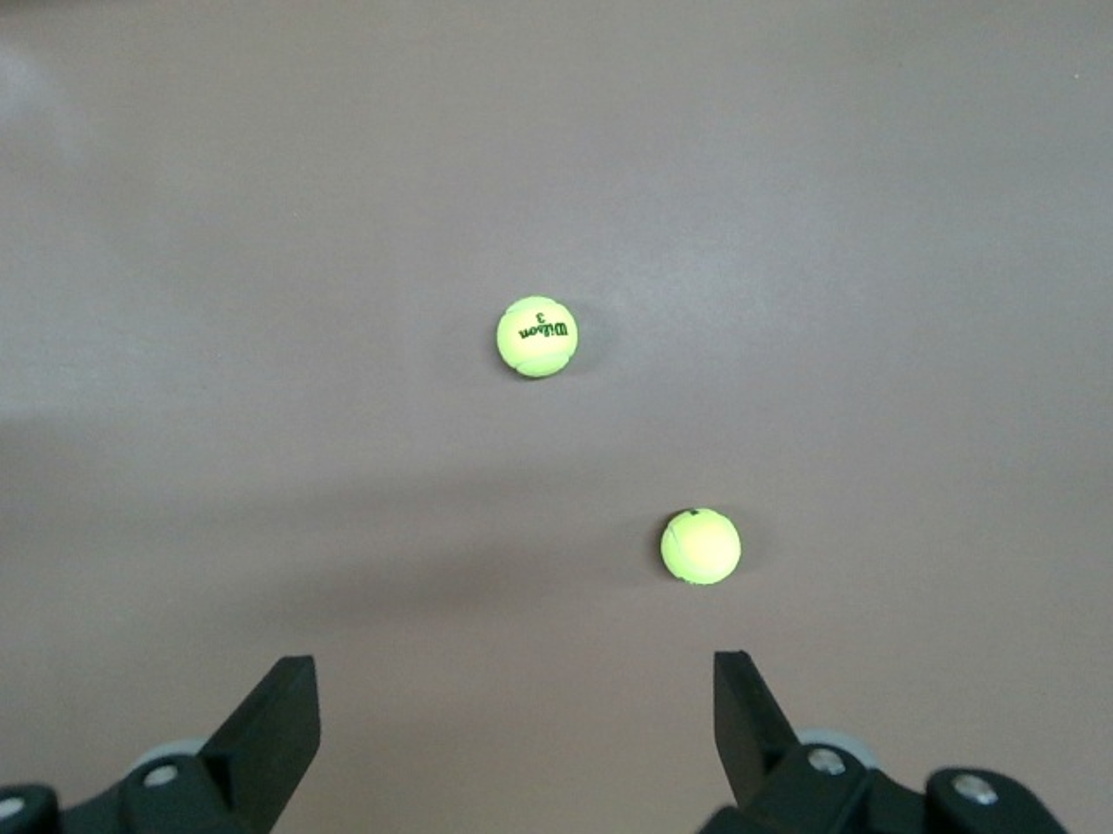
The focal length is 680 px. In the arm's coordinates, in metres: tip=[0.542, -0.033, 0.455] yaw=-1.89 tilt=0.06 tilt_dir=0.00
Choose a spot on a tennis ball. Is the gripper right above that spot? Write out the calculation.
Tennis ball: pixel (539, 334)
Where the gripper would land: (553, 455)
Error right in the image: about -0.009 m
Error up in the image: about 0.107 m
Image right, in the arm's axes = (cos(yaw), sin(yaw)) = (cos(-1.89), sin(-1.89)) = (-0.314, -0.949)
Image up, in the arm's axes = (-sin(yaw), cos(yaw)) = (0.949, -0.314)
Move = error right * image right + error up * image up = -0.009 * (-0.314, -0.949) + 0.107 * (0.949, -0.314) = (0.104, -0.025) m
Goal = tip + move = (0.542, -0.033) + (0.104, -0.025) = (0.646, -0.058) m
Length of the move = sqrt(0.104^2 + (-0.025)^2) = 0.107 m
Lined up (within 0.02 m)? 0.107 >= 0.02, so no
